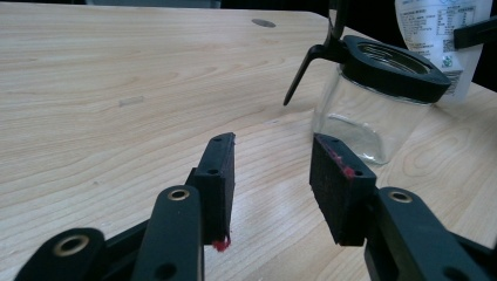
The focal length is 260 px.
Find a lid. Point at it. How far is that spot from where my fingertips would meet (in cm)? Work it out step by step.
Where the fingertips would meet: pixel (270, 157), depth ≈ 11.4 cm
Lid: pixel (382, 67), depth ≈ 17.1 cm
Ahead = object depth - fingertip depth = 17.1 - 11.4 = 5.7 cm
Right of the fingertips ≈ 8.1 cm
Down from the fingertips ≈ -5.7 cm
Straight-line distance = √(ahead² + right² + down²) = √(5.7² + 8.1² + (-5.7)²) = 11.4 cm
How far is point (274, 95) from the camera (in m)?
0.283
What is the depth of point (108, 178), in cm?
15.8
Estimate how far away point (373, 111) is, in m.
0.190
